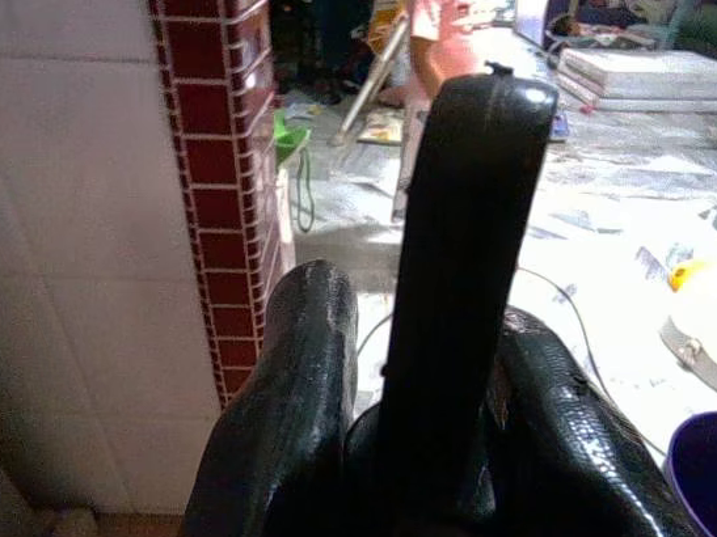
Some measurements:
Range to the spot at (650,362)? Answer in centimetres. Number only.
121.2
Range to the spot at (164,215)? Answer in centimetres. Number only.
53.9
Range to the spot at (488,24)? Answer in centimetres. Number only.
114.0
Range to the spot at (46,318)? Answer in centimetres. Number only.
63.1
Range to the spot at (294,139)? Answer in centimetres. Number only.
108.6
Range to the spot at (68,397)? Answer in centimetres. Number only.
72.0
